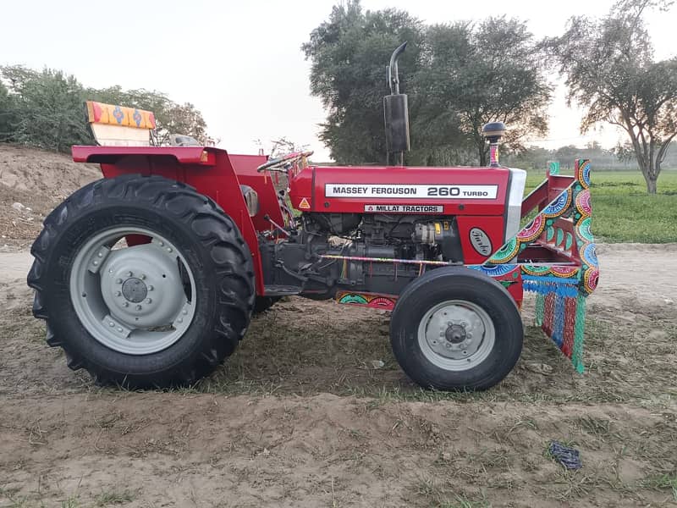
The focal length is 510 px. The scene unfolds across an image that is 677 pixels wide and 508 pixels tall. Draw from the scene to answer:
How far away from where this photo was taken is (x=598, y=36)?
62.7 feet

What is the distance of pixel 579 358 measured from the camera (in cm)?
362

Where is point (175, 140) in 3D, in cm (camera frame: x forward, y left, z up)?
(376, 119, 83)

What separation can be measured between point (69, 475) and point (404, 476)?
155cm

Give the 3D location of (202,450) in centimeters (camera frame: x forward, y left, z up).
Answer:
(259, 69, -99)

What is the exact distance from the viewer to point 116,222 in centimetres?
316

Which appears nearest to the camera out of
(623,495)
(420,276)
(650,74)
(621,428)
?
(623,495)

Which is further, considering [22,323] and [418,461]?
[22,323]

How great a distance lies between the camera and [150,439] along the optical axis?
105 inches

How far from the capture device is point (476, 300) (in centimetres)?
312

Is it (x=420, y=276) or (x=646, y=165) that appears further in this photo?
(x=646, y=165)

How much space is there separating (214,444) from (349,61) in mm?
23355

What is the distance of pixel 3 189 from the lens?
12.8 meters

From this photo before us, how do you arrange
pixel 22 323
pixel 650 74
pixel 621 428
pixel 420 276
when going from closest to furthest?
pixel 621 428, pixel 420 276, pixel 22 323, pixel 650 74

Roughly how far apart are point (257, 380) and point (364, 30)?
23.9 m

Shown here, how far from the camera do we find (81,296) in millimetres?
3295

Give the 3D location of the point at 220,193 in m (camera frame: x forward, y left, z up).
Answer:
(3.50, 0.81, 0.41)

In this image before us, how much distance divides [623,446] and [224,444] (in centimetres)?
203

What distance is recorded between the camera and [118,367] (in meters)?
3.21

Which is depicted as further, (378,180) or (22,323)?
(22,323)

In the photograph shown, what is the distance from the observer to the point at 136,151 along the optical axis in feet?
10.6

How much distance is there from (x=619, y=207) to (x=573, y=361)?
11790mm

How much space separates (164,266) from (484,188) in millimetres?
2200
